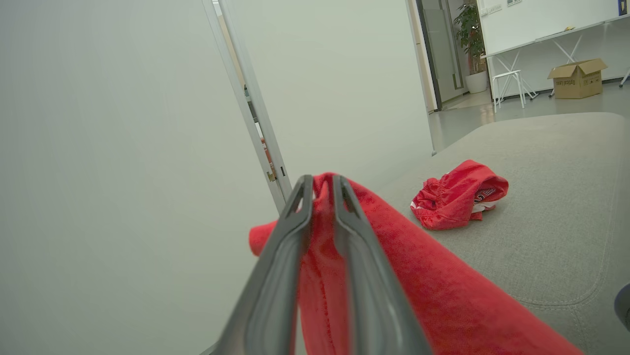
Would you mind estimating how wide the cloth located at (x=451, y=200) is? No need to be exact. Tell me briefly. Maybe 0.10 m.
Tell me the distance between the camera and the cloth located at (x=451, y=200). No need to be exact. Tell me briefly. Estimated at 0.46 m.
